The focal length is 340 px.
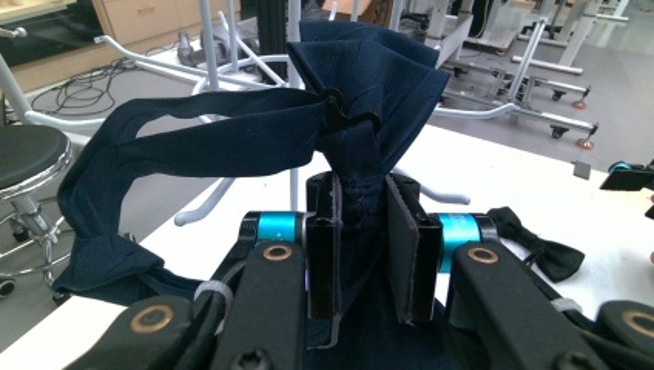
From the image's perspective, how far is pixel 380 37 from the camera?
9.3 centimetres

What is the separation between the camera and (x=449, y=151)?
50.5 centimetres

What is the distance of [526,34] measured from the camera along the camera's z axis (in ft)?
9.887

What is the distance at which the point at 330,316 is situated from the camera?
0.078 m

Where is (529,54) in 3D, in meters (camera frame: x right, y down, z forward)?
(1.069, -0.676, 1.737)

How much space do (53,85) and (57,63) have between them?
135 millimetres

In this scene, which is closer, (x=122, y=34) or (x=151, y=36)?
(x=122, y=34)

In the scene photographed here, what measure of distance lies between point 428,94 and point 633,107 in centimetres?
277.0

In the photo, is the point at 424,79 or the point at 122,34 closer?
the point at 424,79

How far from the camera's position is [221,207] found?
401 mm

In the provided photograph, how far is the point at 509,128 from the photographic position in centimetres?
179.0

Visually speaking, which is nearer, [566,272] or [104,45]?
[566,272]

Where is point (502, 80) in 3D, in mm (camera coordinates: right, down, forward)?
(1096, -639, 2065)

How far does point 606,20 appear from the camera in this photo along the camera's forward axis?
11.795 feet

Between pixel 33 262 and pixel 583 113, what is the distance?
2.696m

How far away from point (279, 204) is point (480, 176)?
276mm

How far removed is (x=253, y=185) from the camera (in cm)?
42.7

